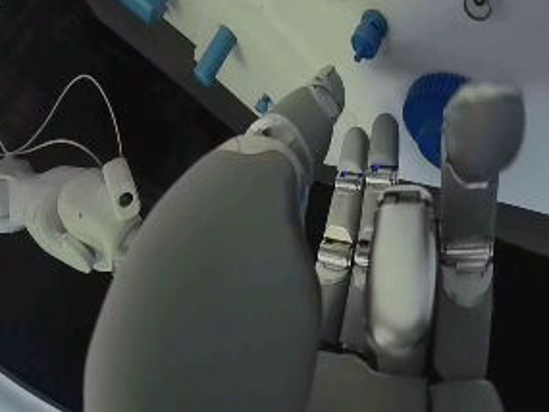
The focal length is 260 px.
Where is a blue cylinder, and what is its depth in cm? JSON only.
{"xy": [214, 56], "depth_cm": 18.0}
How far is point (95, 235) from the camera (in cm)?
28.1
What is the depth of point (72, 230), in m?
0.275
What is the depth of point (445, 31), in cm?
9.3
